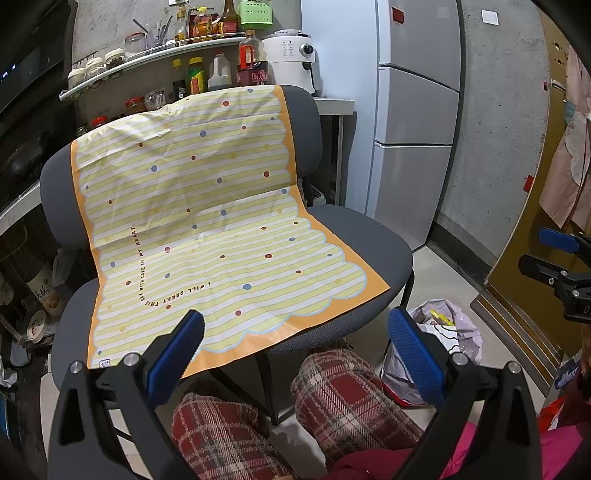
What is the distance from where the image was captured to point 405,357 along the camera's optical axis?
83mm

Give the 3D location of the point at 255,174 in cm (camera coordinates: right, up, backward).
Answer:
(-10.2, 16.5, -55.5)

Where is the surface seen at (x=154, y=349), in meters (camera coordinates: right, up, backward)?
(-0.054, -0.041, -0.068)

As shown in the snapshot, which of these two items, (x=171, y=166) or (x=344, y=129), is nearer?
(x=171, y=166)

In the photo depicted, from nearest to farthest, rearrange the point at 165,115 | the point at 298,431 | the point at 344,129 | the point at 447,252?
the point at 165,115 < the point at 298,431 < the point at 344,129 < the point at 447,252

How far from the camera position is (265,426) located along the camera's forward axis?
32.0 cm

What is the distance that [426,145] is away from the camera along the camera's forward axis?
739 millimetres

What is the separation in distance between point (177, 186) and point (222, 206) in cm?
12.5

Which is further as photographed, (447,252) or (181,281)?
(447,252)

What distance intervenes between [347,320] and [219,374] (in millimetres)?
240

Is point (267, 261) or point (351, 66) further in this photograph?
point (351, 66)

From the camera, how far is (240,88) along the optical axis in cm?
48.6

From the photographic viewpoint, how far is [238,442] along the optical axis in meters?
0.20

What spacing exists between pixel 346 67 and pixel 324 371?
89.5 centimetres

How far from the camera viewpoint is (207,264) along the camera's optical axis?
1.489 ft

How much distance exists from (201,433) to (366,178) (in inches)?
33.18

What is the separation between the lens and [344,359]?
1.022ft

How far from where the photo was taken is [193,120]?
0.44 metres

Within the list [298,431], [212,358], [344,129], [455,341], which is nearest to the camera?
[212,358]

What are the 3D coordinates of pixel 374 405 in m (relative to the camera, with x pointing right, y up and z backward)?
(0.111, -0.229, -0.243)

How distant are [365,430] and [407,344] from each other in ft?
0.80

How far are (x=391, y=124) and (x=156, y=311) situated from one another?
790mm

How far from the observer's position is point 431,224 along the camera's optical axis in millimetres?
1176
